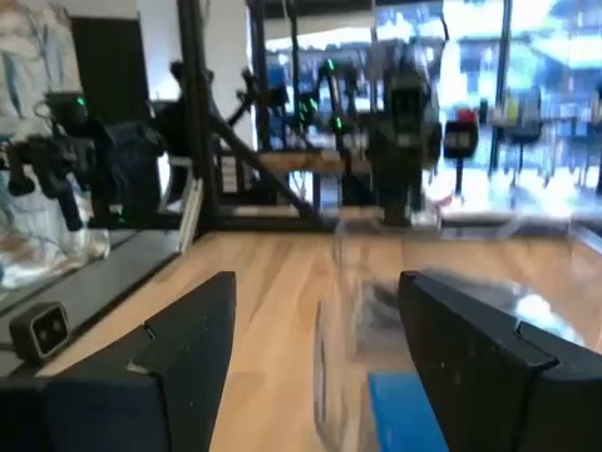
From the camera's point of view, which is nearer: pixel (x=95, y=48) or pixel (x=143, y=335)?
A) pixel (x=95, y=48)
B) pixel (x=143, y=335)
B
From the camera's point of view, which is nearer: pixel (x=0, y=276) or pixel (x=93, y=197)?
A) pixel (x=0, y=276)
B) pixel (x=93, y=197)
B
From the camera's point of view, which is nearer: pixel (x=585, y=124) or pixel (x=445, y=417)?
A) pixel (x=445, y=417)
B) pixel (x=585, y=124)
A
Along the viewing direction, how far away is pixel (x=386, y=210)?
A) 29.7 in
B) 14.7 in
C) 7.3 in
A
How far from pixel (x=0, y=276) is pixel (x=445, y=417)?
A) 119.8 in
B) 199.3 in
A
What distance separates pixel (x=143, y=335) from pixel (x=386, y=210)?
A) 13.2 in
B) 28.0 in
B
